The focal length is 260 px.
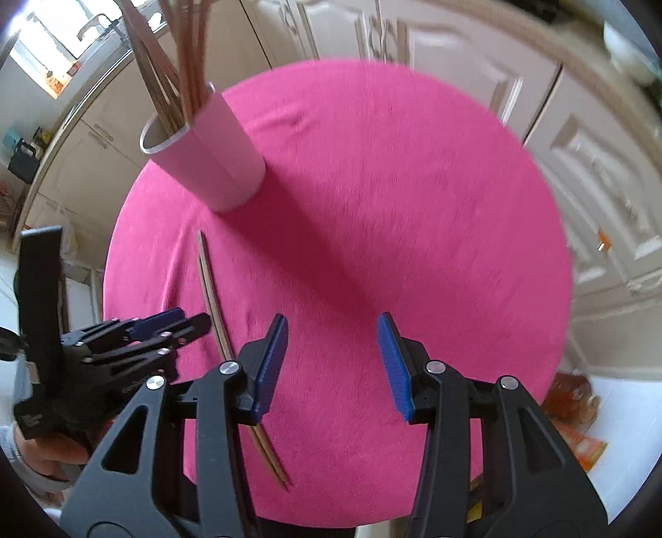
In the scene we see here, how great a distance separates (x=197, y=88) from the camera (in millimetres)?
129

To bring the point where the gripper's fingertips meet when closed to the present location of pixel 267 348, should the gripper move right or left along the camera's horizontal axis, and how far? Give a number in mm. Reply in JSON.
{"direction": "left", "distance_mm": 26}

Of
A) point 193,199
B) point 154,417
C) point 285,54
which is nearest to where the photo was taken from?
point 154,417

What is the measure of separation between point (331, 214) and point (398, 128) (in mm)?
119

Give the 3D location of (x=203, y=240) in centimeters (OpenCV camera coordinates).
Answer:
(-13.0, -1.5, 23.4)

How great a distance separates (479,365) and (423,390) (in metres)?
0.127

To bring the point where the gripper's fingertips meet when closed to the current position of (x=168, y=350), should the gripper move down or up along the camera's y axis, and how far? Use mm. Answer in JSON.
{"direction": "down", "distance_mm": 19}

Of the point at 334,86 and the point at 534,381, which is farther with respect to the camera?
the point at 334,86

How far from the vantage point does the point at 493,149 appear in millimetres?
208

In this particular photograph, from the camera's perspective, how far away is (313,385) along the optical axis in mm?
178

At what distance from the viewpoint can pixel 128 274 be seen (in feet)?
0.808

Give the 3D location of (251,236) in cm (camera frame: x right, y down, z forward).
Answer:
(-7.4, -1.7, 22.6)

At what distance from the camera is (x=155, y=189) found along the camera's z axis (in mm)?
279

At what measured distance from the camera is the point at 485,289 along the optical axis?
175 mm

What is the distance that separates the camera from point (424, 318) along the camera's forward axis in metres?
0.179

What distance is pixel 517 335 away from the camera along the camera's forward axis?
6.24 inches

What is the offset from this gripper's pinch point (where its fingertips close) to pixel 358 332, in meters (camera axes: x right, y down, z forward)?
(0.018, 0.021, 0.056)

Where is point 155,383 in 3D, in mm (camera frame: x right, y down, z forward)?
(-59, 43, 62)

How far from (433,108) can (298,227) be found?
200 mm

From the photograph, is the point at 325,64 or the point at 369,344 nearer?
the point at 369,344

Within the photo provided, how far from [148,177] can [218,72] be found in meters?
0.999

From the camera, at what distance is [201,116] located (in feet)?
0.474

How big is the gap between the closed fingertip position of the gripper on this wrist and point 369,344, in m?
0.065

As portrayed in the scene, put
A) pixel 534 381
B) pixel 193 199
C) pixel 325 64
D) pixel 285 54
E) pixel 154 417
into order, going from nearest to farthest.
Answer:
pixel 154 417 < pixel 534 381 < pixel 193 199 < pixel 325 64 < pixel 285 54

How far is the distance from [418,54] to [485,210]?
46.9 cm

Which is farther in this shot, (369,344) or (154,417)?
(369,344)

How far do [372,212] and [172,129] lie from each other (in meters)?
0.196
